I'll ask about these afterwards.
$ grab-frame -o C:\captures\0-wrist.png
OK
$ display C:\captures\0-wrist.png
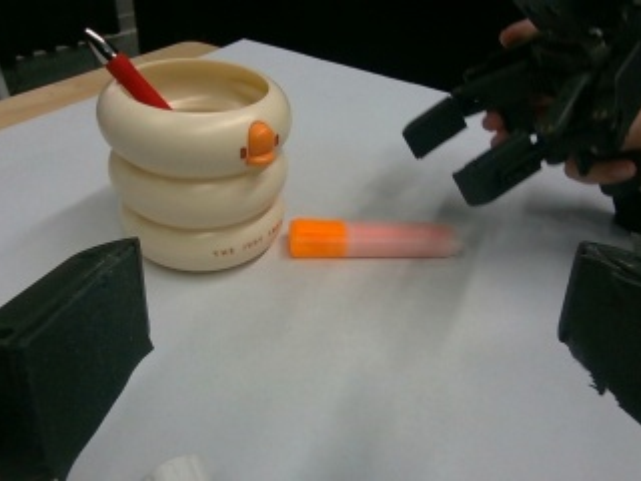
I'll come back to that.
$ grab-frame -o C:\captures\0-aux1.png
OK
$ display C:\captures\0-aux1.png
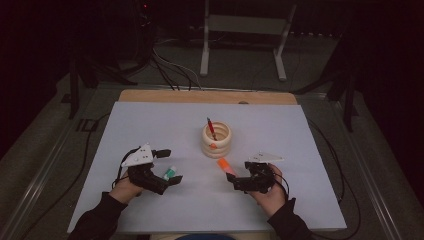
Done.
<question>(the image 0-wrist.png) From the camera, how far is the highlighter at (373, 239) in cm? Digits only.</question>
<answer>28.5</answer>
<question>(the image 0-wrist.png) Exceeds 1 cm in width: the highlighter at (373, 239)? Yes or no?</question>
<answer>yes</answer>
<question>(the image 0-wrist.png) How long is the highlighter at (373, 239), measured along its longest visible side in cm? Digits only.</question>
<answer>11.5</answer>
